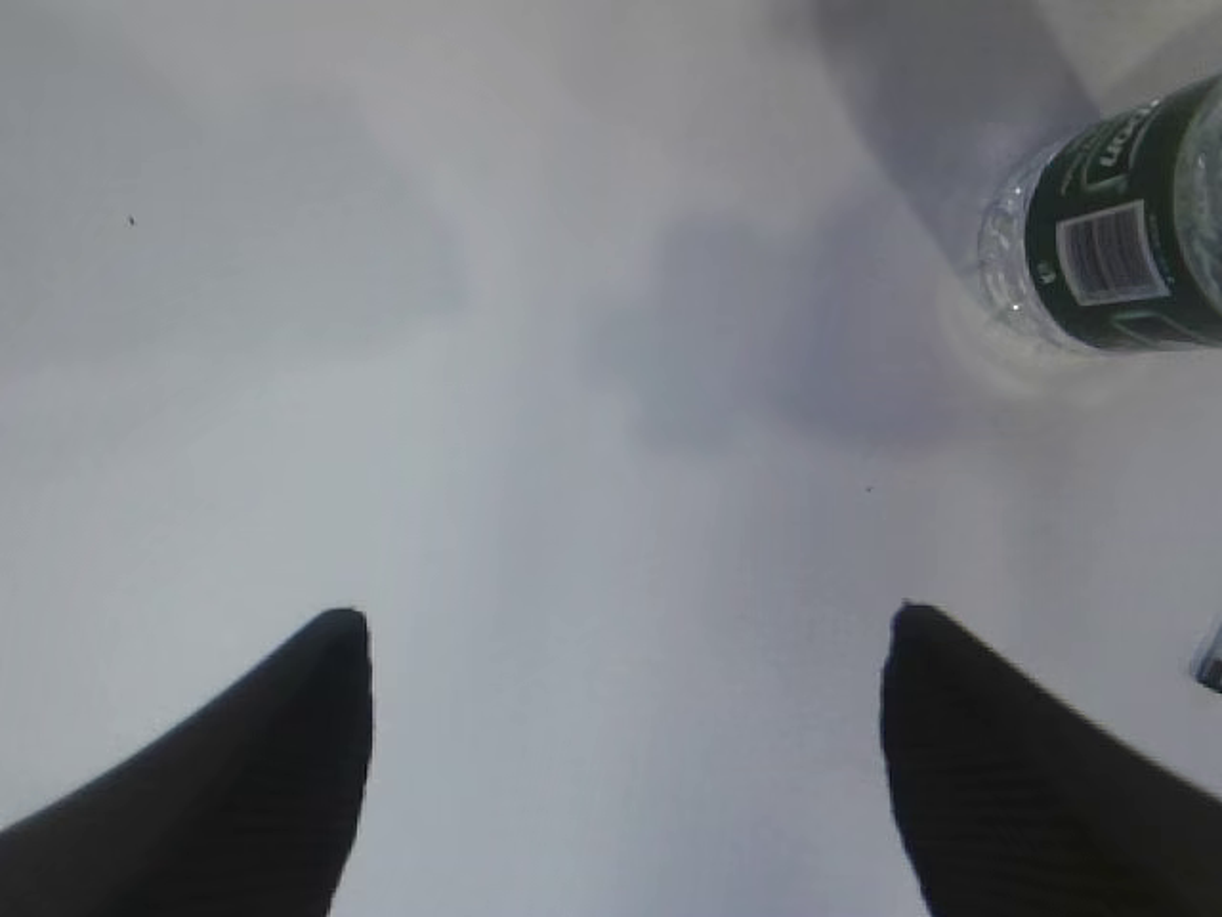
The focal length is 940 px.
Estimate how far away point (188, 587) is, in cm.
24.3
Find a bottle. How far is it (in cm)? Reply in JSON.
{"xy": [1100, 234], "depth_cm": 20.9}
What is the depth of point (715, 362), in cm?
25.8
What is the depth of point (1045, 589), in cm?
27.4
